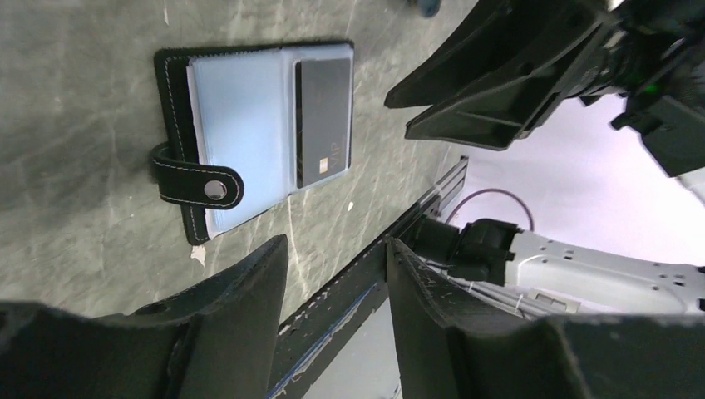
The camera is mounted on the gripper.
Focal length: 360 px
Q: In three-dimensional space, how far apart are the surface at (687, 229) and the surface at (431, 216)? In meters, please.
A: 0.441
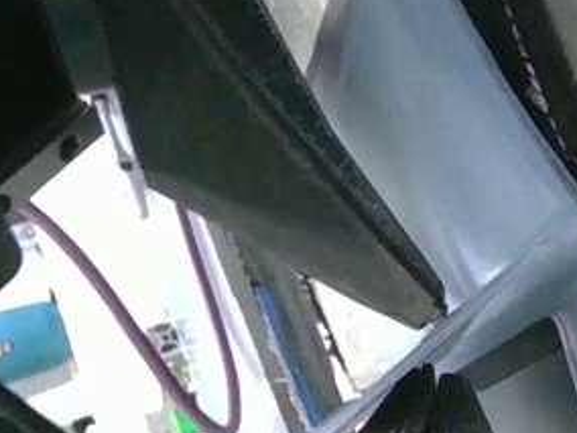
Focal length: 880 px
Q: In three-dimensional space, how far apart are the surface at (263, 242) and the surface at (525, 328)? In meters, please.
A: 0.063
